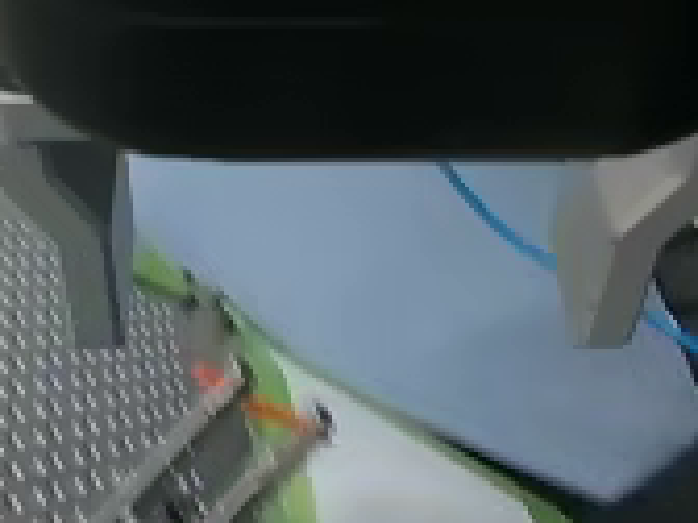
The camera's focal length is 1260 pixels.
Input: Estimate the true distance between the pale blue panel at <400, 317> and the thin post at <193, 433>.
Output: ~0.686 meters
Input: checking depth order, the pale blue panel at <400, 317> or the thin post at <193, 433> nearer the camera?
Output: Going with the thin post.
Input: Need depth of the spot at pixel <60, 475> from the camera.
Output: Its depth is about 0.521 meters.
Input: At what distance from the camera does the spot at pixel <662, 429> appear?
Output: Maybe 1.099 meters.
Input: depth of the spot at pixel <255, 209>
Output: Roughly 0.959 meters from the viewpoint.
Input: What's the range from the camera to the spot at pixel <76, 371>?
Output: That's 0.601 meters.
